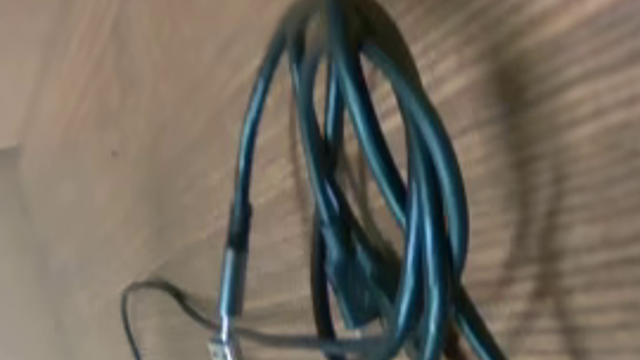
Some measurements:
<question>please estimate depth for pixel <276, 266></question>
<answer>0.292 m</answer>
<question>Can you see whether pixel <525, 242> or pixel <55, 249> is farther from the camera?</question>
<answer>pixel <55, 249></answer>
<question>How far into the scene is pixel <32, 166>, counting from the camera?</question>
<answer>0.714 m</answer>
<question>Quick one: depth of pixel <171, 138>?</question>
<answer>0.363 m</answer>
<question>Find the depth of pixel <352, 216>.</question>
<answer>0.224 m</answer>
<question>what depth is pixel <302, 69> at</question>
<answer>0.219 m</answer>
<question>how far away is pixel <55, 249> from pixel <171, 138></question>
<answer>0.390 m</answer>
